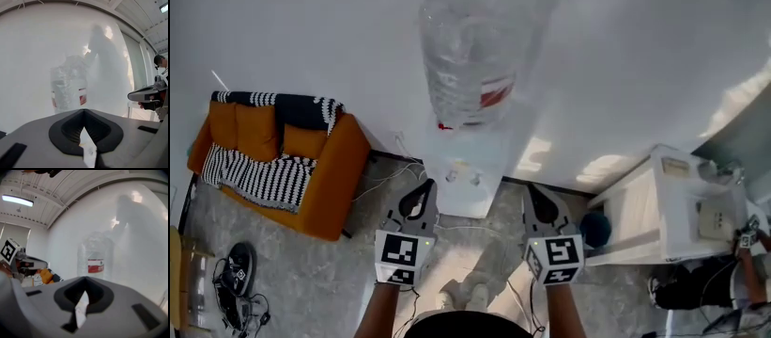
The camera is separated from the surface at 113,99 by 75 centimeters.
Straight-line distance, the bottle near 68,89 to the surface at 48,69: 35 centimeters.
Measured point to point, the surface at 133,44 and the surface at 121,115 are 214 centimeters apart.
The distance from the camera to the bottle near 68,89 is 33 centimeters.
